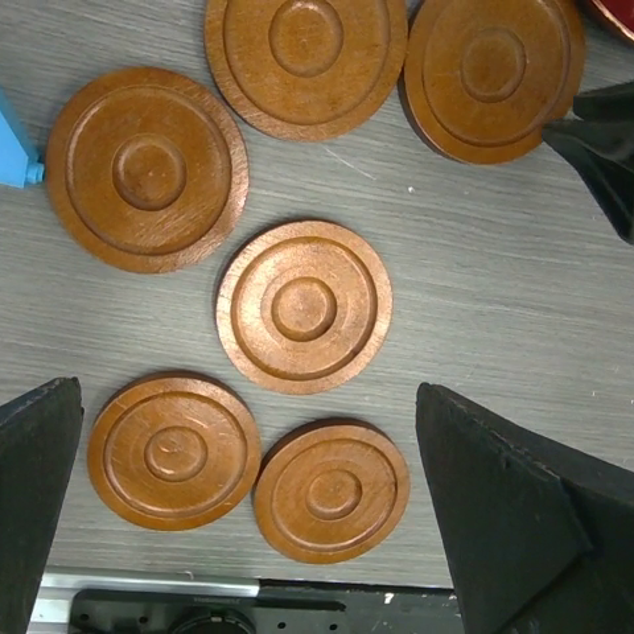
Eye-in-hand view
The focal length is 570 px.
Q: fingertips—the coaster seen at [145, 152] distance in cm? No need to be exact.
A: About 20cm
